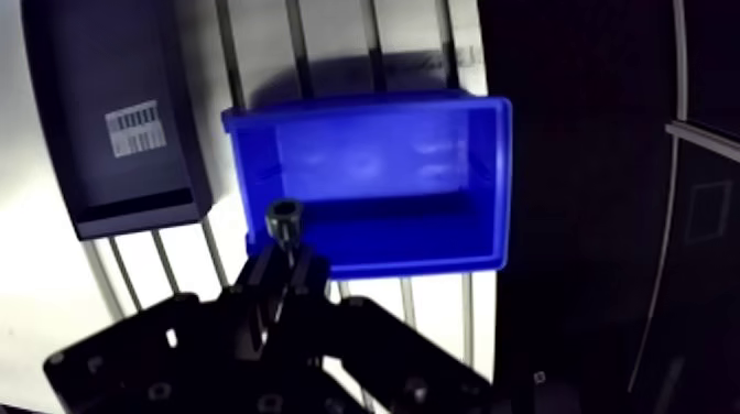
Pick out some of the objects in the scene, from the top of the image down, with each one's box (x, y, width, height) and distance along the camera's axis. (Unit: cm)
1. black plastic bin: [22, 0, 191, 239]; 26.7 cm
2. blue plastic bin: [224, 91, 288, 188]; 30.5 cm

